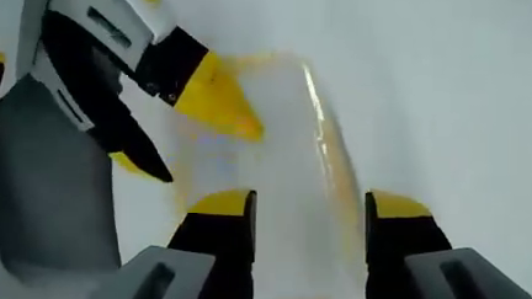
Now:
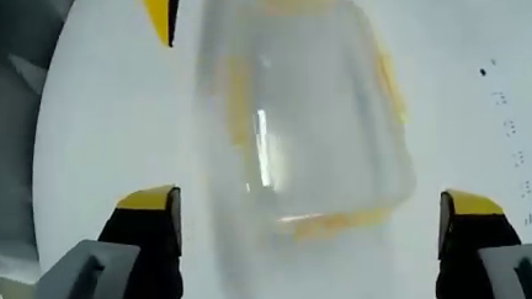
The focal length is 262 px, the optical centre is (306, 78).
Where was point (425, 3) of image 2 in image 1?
out of view
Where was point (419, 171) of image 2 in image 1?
[505, 132]
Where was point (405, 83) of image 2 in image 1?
[475, 41]
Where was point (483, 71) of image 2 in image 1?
out of view
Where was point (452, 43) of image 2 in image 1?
out of view
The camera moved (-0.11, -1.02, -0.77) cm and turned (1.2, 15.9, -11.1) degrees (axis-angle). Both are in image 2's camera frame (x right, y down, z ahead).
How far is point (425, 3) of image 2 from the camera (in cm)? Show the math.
Same point in image 1: out of view, so can't triangulate
Estimated depth ≈ 33.4 cm
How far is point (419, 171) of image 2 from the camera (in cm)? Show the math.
Same point in image 1: (505, 132)
Lens distortion: too large to triangulate
Estimated depth ≈ 22.8 cm
